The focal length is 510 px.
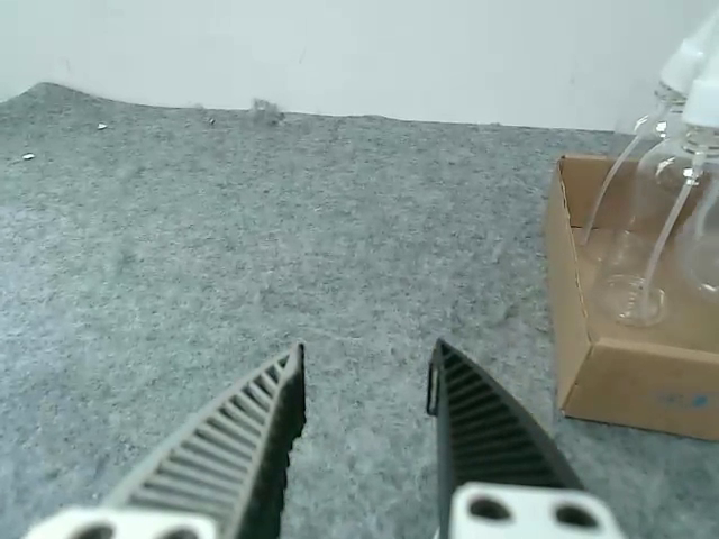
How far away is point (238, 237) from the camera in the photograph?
15.23 inches

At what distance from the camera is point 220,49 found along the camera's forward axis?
0.558m

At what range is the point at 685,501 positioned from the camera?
0.233 metres

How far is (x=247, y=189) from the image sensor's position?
0.432 metres

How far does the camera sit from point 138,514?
75 mm

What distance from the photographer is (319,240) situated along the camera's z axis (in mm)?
382

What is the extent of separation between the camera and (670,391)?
0.236 metres

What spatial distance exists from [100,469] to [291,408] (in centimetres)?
19.4

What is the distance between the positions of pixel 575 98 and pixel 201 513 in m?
0.554

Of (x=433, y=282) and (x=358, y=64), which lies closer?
(x=433, y=282)

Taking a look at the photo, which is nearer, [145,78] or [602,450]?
[602,450]

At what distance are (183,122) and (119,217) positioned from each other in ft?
0.505

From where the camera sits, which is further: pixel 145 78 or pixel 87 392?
pixel 145 78

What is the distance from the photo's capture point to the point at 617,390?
245 mm

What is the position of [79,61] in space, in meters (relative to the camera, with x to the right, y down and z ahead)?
(-0.327, -0.250, 0.597)

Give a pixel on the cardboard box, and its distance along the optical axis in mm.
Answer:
(629, 376), 238 mm

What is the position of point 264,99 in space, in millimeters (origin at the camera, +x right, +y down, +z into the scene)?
(-107, -201, 585)

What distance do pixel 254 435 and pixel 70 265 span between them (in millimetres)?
330
